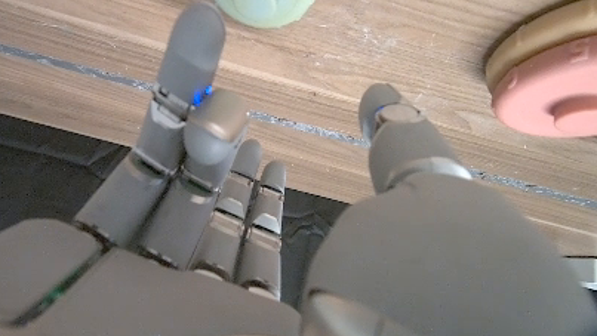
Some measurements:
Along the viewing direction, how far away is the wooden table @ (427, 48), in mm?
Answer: 241 mm.
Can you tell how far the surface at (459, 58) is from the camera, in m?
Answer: 0.247 m.
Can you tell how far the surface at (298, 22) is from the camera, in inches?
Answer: 9.0 in.
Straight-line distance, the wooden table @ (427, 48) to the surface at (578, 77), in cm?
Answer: 7.7 cm.
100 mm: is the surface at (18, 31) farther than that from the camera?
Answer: Yes.
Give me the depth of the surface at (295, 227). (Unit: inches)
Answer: 24.4 in.
